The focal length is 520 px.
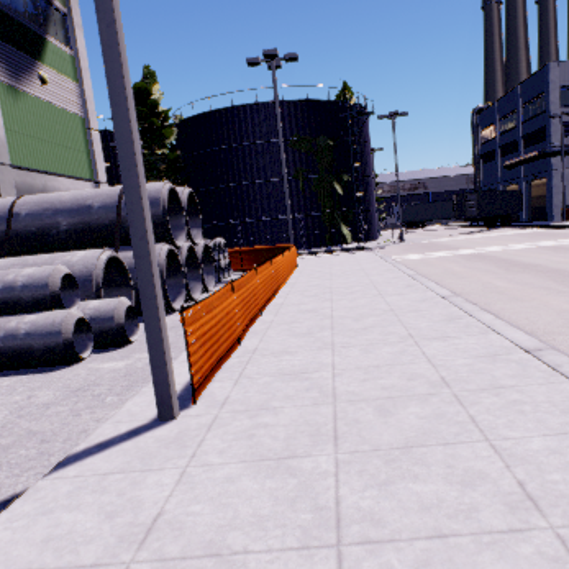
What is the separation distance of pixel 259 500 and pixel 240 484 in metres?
0.33

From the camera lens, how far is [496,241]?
32.3m

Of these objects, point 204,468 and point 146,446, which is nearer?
point 204,468

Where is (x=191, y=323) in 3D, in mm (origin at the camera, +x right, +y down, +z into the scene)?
(-1060, 470, 6154)

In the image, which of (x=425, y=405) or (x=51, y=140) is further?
(x=51, y=140)

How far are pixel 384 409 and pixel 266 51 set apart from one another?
22.4m

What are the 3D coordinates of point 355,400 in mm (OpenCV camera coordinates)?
(763, 1246, 5483)

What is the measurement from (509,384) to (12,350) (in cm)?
819

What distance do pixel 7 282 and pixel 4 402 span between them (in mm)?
3171

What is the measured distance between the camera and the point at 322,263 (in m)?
26.1

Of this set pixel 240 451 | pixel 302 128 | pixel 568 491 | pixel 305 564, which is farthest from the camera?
pixel 302 128

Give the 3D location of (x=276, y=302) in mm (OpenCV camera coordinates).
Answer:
(-171, 500, 13728)

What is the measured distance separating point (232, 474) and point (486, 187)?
75622 mm

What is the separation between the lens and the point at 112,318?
10541 mm

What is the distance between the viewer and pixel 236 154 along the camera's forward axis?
44.2m

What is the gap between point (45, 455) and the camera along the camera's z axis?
17.9ft

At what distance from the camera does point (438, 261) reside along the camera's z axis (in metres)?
23.2

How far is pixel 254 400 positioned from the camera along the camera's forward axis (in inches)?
232

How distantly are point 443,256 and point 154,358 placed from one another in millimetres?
22161

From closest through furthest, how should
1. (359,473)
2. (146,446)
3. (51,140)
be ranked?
(359,473) < (146,446) < (51,140)

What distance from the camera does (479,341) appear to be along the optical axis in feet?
24.0

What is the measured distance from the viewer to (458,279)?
1635 centimetres

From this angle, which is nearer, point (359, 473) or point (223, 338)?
point (359, 473)
